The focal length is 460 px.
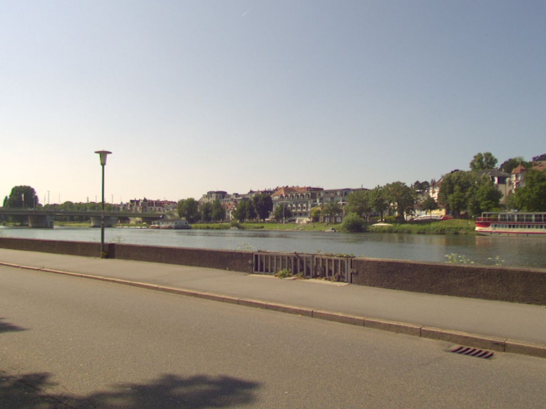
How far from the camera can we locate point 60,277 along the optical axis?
12535 mm

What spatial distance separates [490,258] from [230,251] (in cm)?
675

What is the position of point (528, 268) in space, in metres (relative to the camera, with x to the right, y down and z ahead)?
(4.46, 1.10, 8.26)

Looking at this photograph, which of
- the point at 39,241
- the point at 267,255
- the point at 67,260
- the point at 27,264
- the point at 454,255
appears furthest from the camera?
the point at 39,241

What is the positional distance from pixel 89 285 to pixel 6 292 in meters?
1.91

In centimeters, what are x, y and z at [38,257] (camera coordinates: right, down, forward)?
(-989, 215, 1884)

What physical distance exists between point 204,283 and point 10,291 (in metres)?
4.25

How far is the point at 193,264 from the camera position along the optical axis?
1382cm

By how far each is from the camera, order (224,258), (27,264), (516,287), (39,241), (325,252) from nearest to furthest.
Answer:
(516,287) → (325,252) → (224,258) → (27,264) → (39,241)

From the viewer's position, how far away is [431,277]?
927cm

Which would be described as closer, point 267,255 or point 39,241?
point 267,255

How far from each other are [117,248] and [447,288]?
11585 millimetres

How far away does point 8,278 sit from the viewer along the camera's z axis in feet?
39.3

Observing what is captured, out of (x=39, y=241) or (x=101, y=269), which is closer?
(x=101, y=269)

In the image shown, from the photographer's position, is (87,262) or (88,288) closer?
(88,288)

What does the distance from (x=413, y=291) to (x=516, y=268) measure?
196 centimetres

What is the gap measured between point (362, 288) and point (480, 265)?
238 centimetres

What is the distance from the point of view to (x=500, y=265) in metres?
8.65

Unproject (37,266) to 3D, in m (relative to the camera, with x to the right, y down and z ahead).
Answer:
(-7.91, 2.03, 14.99)

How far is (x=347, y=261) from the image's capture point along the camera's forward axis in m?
10.6

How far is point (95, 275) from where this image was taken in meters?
12.3

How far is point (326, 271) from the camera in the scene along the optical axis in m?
11.1

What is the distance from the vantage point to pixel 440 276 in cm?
917
